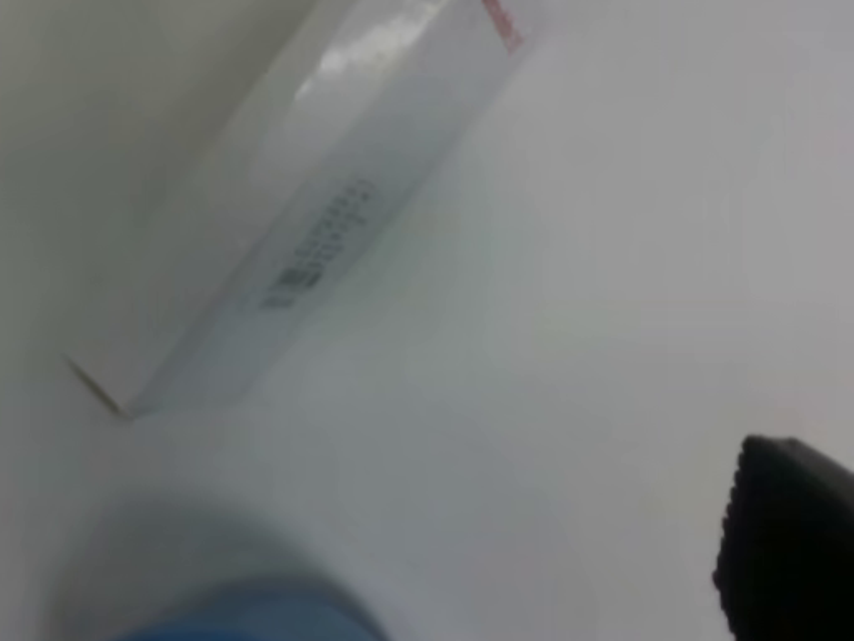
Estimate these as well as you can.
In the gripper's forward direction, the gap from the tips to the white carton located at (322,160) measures 0.12m.
